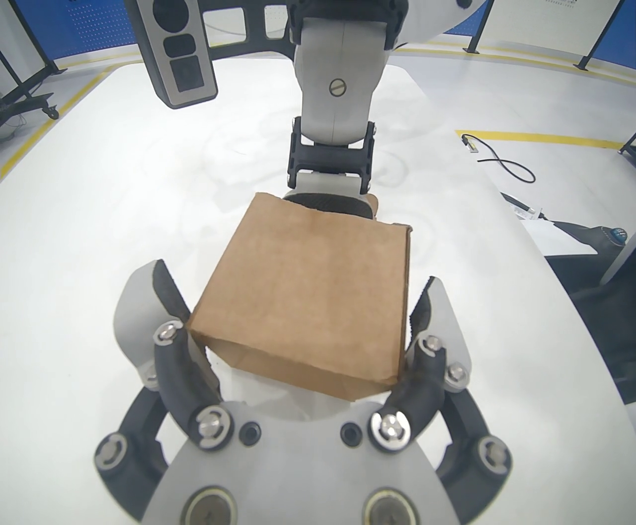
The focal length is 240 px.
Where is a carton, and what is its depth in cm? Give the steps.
Location: (313, 293)
Edge pixels: (213, 271), (406, 320)
Span in the image = √((406 - 213)² + (320 - 271)²) = 199 px
Physical span ≈ 8.4 cm
Distance from the camera = focal length × physical span / span in the image = 240 × 8.4 / 199 = 10.1 cm
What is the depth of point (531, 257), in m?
0.215
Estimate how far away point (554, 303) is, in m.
0.188
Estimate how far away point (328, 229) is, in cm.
12.1
